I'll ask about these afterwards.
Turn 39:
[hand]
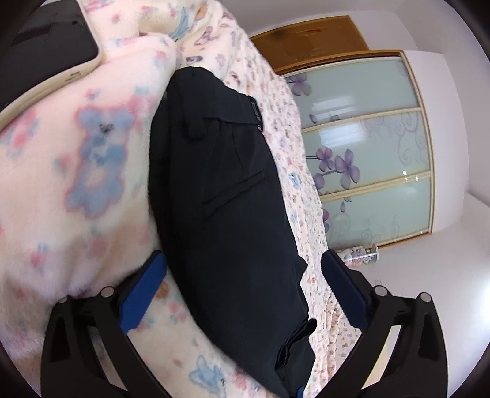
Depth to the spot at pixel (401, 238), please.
6.4 feet
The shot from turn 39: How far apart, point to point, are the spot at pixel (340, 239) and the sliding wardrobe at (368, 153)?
3.9 feet
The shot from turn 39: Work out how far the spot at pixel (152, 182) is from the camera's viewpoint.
0.3 feet
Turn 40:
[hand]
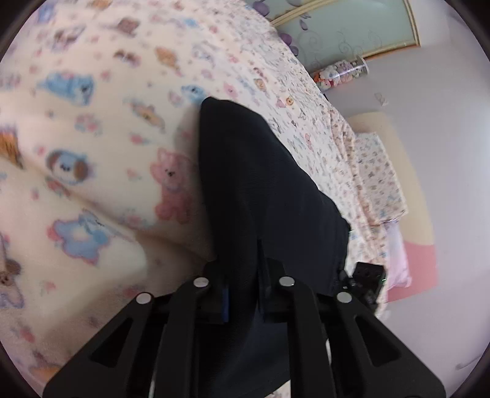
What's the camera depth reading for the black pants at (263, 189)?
0.5 feet
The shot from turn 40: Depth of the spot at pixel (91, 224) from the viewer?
0.2 feet
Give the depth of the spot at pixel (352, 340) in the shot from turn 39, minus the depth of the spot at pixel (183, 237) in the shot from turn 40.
2.7 feet
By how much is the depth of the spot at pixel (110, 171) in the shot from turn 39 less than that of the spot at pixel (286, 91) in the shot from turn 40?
1.1 feet
